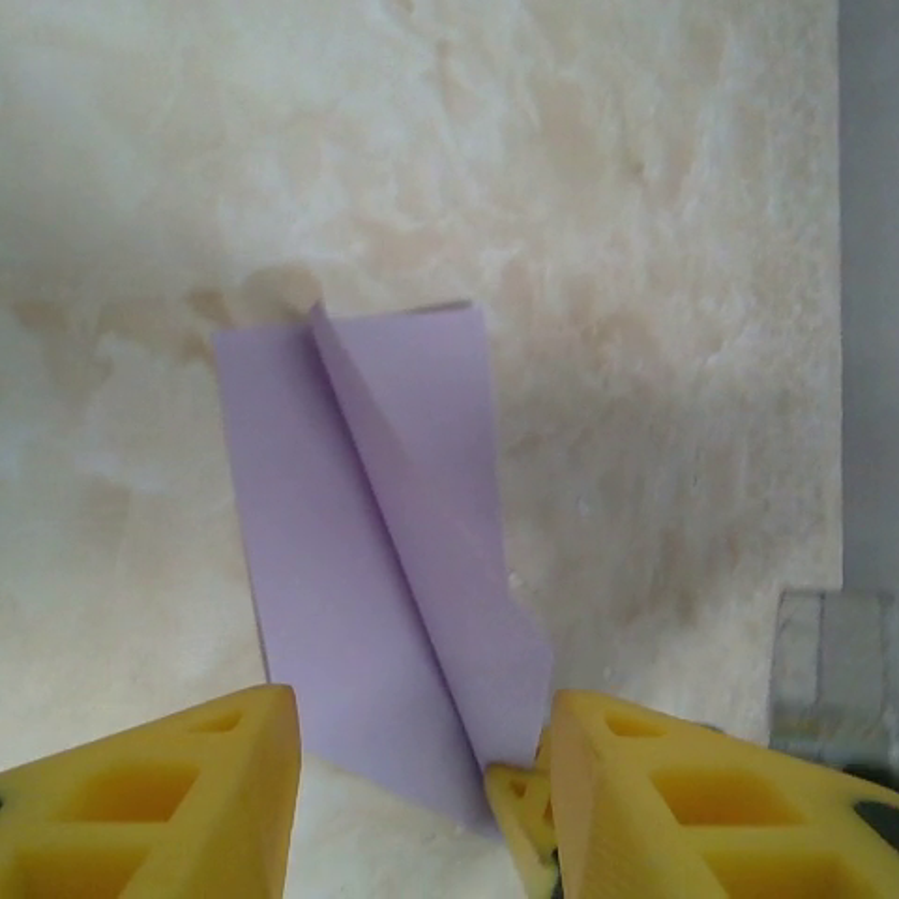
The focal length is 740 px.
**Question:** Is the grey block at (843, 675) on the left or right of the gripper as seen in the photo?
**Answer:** right

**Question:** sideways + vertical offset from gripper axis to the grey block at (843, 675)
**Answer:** right: 8.5 cm, down: 3.3 cm

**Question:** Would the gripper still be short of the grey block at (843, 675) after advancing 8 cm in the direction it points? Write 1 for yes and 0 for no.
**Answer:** 0

